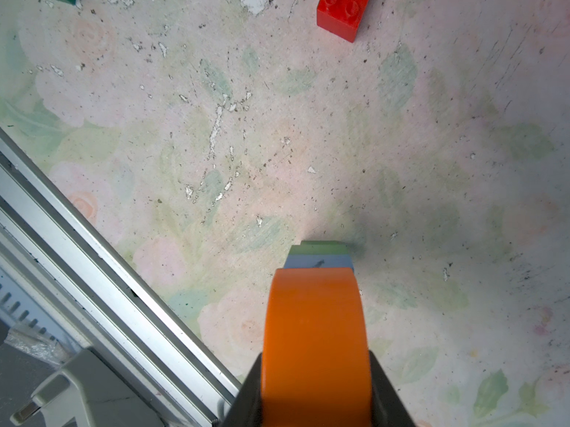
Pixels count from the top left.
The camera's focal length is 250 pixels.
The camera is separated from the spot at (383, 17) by 194 millimeters.
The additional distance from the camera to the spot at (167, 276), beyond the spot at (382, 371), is 168 millimeters.
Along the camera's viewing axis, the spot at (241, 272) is 233 millimeters out.
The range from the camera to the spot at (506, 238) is 201 millimeters.
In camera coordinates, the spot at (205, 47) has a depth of 214 millimeters.
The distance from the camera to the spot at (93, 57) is 226 millimeters.
